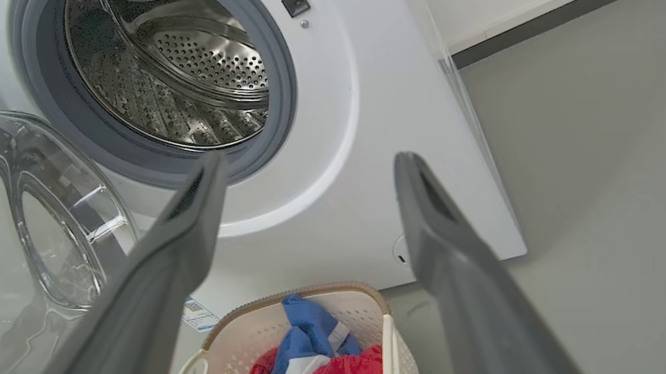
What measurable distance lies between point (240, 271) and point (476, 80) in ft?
2.302

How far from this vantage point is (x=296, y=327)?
0.588m

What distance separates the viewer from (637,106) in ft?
2.400

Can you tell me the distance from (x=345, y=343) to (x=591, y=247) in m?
0.368

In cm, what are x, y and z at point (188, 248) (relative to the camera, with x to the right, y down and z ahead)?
(-3.0, 1.3, 8.9)

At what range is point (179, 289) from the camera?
8.6cm

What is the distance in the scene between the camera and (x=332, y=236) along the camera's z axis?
61.9cm

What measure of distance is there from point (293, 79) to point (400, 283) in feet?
1.243

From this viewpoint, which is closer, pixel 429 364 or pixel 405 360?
pixel 405 360

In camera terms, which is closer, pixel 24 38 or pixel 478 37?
pixel 24 38

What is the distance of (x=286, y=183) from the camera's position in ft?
1.880

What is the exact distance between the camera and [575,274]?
607 millimetres

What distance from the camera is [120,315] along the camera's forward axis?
7.2 centimetres

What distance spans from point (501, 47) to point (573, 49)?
0.163 meters

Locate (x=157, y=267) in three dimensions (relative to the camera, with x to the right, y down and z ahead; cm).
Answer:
(-3.4, 1.5, 8.2)

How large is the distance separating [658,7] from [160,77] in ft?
3.415

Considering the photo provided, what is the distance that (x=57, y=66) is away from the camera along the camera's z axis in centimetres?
51.0

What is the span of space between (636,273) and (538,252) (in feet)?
0.393

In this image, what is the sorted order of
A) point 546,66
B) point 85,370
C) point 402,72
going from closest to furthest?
point 85,370 → point 402,72 → point 546,66

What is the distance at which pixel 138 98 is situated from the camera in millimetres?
803

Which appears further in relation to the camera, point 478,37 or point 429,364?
point 478,37

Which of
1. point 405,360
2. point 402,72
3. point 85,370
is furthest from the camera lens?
point 405,360

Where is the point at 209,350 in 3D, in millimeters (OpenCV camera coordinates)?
(-182, 238, 637)
